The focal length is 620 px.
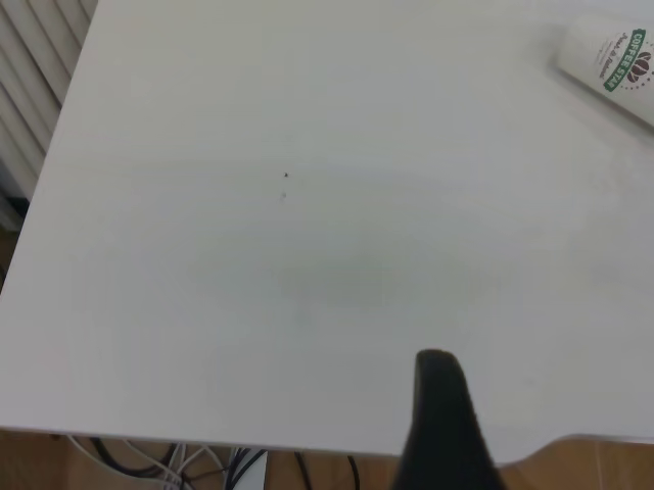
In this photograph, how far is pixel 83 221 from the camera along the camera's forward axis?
0.545 m

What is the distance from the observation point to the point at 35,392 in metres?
0.484

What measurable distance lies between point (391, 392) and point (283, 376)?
0.084m

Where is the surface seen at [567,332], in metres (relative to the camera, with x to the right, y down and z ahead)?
(0.184, 0.063, 0.496)

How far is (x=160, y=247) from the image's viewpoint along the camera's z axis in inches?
21.01

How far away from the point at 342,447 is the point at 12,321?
11.14 inches

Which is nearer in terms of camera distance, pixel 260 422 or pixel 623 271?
pixel 260 422

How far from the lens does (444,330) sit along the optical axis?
0.498m

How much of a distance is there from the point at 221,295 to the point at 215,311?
0.048ft

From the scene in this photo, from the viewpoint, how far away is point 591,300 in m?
0.506

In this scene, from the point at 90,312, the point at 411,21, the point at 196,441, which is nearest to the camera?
the point at 196,441

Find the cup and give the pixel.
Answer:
[613,56]

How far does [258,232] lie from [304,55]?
0.197 metres

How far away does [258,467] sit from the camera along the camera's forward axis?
143.4 centimetres

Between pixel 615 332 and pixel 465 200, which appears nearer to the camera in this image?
pixel 615 332

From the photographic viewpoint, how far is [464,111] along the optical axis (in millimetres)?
586

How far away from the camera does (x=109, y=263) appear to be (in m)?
0.528

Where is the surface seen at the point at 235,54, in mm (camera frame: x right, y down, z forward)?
(-97, -195, 620)
